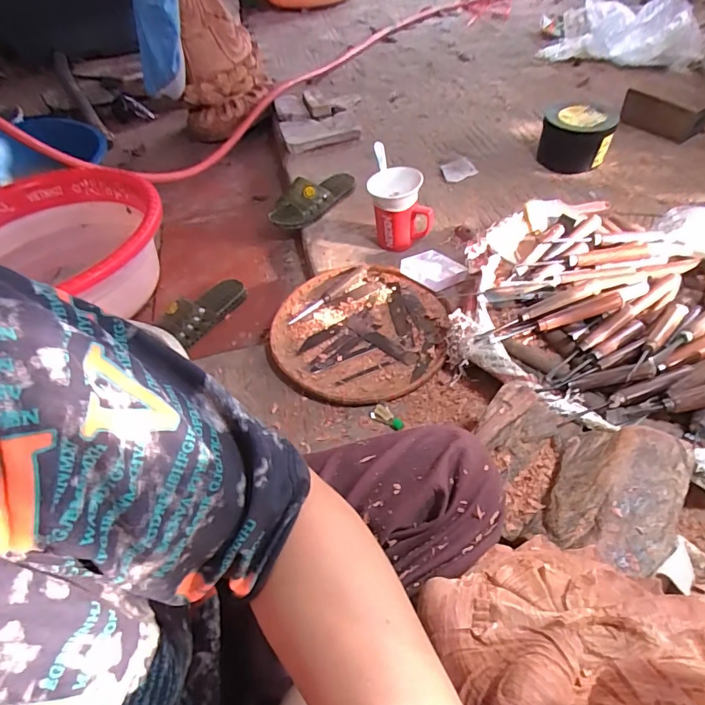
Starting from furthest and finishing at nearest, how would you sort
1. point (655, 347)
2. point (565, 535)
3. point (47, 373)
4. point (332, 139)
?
1. point (332, 139)
2. point (655, 347)
3. point (565, 535)
4. point (47, 373)

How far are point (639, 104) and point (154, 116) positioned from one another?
1.416 metres

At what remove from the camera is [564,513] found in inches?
16.33

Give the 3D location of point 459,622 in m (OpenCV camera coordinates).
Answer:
(0.071, 0.178, 0.271)

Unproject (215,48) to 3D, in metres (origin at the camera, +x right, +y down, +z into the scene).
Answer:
(-0.371, -0.827, 1.340)

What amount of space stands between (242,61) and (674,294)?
1.306 meters

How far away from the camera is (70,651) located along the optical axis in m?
0.176

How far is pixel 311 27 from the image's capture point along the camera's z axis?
2.056 metres

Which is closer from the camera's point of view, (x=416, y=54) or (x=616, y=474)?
(x=616, y=474)

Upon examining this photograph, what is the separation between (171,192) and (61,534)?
126.2 cm

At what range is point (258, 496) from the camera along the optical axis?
0.205 meters

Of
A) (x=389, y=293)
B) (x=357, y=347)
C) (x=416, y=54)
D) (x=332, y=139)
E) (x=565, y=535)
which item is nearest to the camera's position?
(x=565, y=535)

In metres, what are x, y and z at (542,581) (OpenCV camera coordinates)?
(0.152, 0.183, 0.330)

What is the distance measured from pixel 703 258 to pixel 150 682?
826 mm

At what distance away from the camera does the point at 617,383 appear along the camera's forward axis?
0.515 m

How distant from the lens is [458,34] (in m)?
1.726

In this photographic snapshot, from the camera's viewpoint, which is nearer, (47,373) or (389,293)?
(47,373)

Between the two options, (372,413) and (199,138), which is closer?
(372,413)

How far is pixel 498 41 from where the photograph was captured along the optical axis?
5.325 ft

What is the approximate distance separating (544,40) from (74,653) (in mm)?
1922

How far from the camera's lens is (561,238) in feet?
2.291

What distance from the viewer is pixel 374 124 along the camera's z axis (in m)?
1.308

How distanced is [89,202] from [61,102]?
787 millimetres
